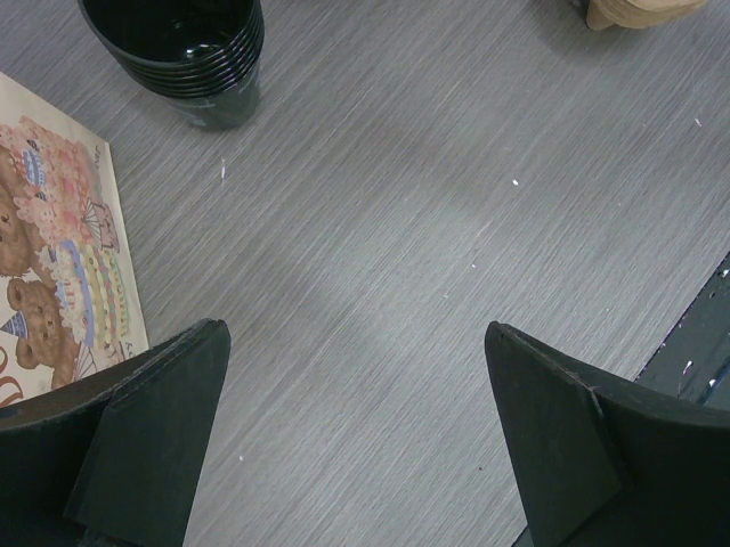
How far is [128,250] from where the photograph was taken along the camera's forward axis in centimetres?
33.6

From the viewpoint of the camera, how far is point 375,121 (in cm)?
36.8

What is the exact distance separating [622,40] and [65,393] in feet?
1.596

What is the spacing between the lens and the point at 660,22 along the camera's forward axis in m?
0.347

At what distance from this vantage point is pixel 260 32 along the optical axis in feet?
0.876

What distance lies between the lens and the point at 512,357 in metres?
0.125

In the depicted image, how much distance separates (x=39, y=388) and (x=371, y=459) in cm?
23.4

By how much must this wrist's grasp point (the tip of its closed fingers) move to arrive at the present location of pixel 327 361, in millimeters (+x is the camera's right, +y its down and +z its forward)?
(-27, 49, 204)

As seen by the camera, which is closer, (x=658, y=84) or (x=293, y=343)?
(x=293, y=343)

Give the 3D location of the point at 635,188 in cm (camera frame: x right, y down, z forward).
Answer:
(23.9, -7.7, 39.3)

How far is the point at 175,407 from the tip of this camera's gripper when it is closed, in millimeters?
61

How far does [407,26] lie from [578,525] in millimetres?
388

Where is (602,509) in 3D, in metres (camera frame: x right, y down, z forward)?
(0.042, 0.042, 0.079)

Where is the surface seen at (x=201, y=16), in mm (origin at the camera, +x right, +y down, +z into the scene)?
(-115, -181, 309)

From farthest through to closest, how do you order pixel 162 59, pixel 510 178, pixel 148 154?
pixel 510 178 > pixel 148 154 > pixel 162 59

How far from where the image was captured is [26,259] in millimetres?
218

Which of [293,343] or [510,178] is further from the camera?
[510,178]

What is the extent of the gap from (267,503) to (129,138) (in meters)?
0.301

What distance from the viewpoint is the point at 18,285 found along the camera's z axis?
0.208 m

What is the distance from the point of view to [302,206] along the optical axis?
1.172 feet

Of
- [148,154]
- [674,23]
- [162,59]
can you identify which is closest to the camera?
[162,59]

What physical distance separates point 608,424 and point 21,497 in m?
0.091

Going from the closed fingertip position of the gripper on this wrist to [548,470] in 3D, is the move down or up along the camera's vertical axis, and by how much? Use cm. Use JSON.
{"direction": "down", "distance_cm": 2.7}

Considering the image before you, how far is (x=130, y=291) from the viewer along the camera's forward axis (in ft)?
1.063

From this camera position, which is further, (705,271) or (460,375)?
(705,271)

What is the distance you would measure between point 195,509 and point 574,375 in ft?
1.099

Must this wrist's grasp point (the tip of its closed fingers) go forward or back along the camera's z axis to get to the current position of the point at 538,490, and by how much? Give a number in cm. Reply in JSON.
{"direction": "back", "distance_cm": 4.2}
